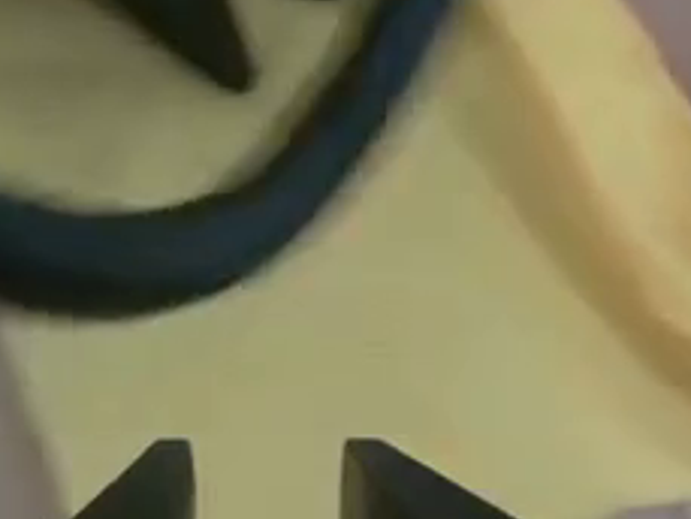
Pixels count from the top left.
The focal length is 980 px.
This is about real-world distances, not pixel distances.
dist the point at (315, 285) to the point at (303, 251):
0.007 metres
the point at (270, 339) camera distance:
0.186 metres
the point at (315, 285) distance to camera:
0.193 metres
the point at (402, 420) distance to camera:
0.189 metres
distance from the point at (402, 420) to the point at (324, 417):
0.015 metres
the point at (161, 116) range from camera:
0.195 metres
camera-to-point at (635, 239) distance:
0.212 metres
